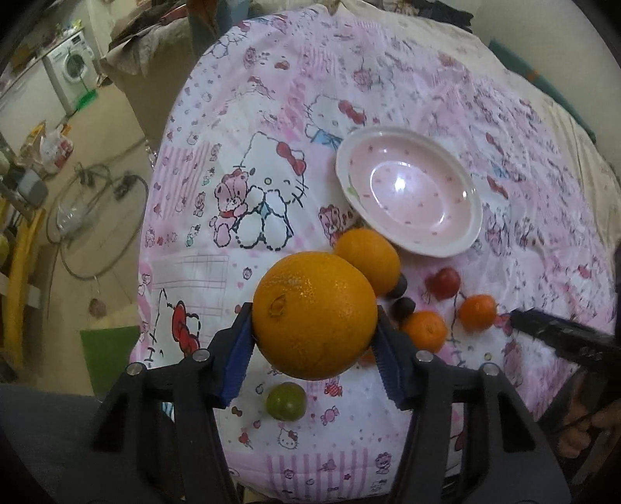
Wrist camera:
Looking at this photo, would you say the pink Hello Kitty cloth at (272, 186) is nearer to the camera than the green fruit at (285, 400)? Return a boolean.
False
Who's closer to the camera, the red tomato at (444, 283) or the spot at pixel (363, 67)?
The red tomato at (444, 283).
Which one is closer up, the pink plate at (410, 196) or the spot at pixel (144, 240)?
The spot at pixel (144, 240).
